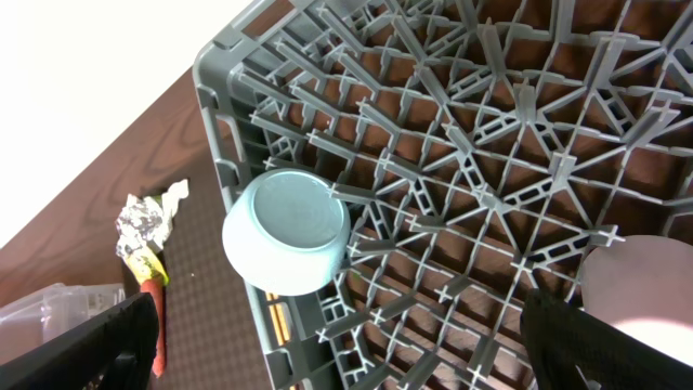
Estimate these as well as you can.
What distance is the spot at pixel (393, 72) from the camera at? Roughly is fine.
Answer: 367 mm
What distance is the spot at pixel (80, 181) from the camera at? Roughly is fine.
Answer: 682 mm
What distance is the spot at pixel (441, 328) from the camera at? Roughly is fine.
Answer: 315 mm
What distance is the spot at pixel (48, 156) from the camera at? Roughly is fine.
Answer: 617 mm
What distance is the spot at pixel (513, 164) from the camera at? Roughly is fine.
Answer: 297 mm
